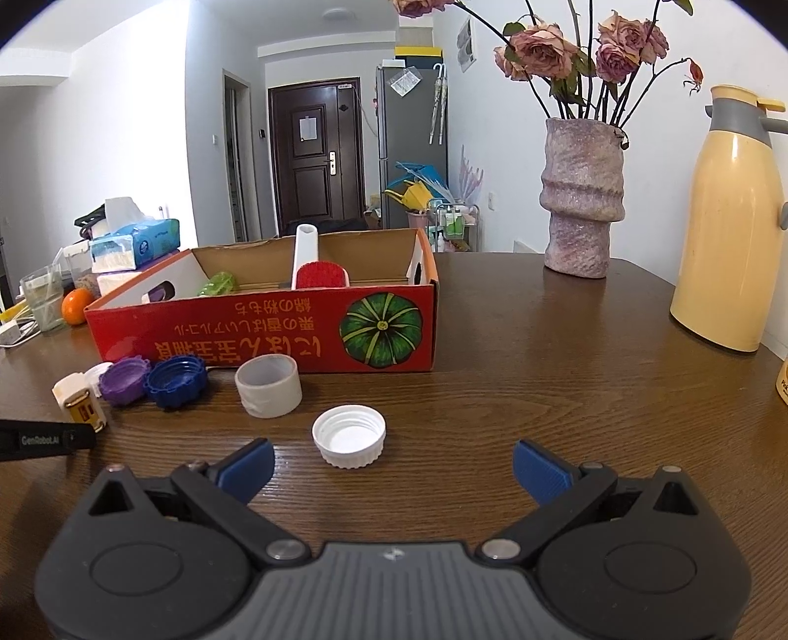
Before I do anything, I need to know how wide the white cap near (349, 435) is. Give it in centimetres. 4.1 centimetres
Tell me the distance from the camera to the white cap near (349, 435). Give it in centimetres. 20.1 centimetres
